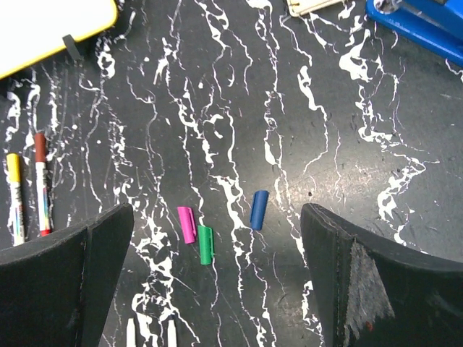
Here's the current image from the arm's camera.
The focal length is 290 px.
To bring the blue cap at 261,195 into the middle of the view after focusing on the red-brown cap at 39,139, should I tell the operator to pan left or right?
Options: left | right
right
If you packed items into a bag while scanning the picture left to right, would the yellow cap at 11,158 go in after the pink cap at 185,212?
Options: yes | no
no
From this camera angle, which side of the green cap at 206,240 should you search to find the yellow cap at 11,158: left or right?
Options: left | right
left
Which side of the image is free of the red-brown cap at 39,139, right or left?
Options: left | right
right
From the camera's angle, does the pink cap at 185,212 head right if it's pushed at the blue cap at 261,195?
Options: no | yes
yes
